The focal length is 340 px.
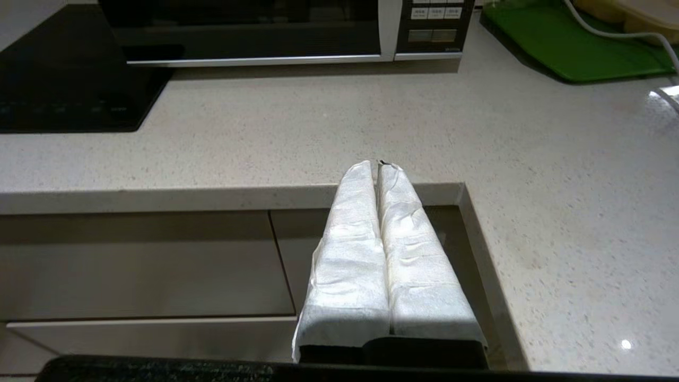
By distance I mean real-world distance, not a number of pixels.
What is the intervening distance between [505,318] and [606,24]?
62.9 centimetres

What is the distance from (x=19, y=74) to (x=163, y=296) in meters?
0.440

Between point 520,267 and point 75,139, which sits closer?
point 520,267

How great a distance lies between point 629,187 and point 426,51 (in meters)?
0.297

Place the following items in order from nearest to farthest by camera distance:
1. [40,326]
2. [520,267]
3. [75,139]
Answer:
[520,267] < [75,139] < [40,326]

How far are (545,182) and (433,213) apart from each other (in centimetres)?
12.3

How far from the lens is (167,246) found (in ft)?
1.479

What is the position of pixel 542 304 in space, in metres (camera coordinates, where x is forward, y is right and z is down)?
(0.280, 0.167, 0.092)

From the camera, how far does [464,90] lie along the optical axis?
462 mm

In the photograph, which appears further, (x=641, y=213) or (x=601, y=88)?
(x=601, y=88)

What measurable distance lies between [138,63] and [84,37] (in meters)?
0.279

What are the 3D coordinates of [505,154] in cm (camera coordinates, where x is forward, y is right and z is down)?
(39.1, 18.8, -4.4)

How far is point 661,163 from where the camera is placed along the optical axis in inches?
15.02

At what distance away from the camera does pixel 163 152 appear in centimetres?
41.0

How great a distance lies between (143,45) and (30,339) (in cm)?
67.9

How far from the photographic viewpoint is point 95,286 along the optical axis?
0.535 m

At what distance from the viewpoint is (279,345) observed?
0.759 metres

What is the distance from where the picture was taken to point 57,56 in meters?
0.592

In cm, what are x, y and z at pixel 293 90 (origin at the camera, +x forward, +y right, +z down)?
(48.1, -6.7, -14.4)

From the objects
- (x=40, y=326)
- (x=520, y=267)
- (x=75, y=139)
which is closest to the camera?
(x=520, y=267)

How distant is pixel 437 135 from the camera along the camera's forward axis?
0.405 metres

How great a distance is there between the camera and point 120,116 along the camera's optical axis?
1.492ft
